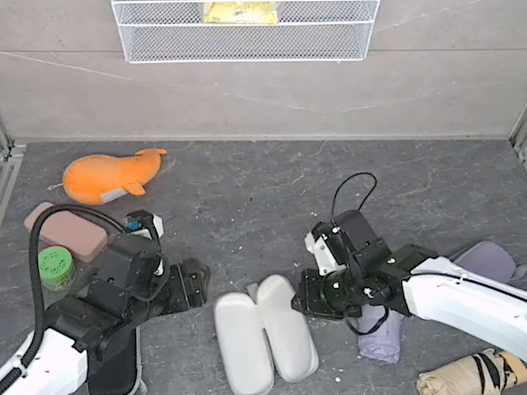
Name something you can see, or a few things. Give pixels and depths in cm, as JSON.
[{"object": "orange plush whale toy", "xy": [91, 180], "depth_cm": 109.1}]
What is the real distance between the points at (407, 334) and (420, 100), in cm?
52.2
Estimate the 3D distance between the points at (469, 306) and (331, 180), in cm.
62.1
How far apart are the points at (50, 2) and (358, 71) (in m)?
0.621
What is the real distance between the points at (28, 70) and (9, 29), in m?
0.097
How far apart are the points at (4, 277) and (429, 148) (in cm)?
92.9
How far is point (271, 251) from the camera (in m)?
1.054
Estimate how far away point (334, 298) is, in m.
0.775
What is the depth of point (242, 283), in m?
1.000
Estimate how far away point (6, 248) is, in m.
1.059
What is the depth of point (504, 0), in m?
1.002
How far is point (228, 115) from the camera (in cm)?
121.7
